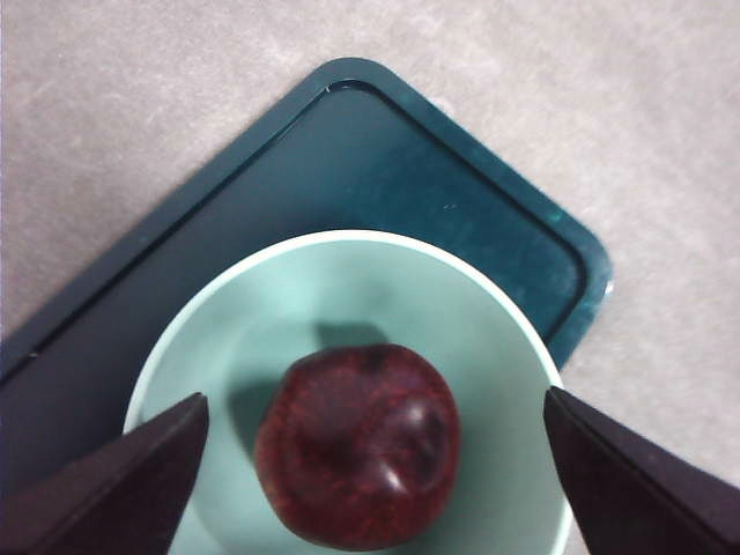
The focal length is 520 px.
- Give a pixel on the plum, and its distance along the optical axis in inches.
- (x=359, y=446), 5 in
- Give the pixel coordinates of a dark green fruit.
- I can't tell, because I don't see any dark green fruit.
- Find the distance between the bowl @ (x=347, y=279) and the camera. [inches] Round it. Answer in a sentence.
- From the viewpoint of this photo, the bowl @ (x=347, y=279) is 7 in away.
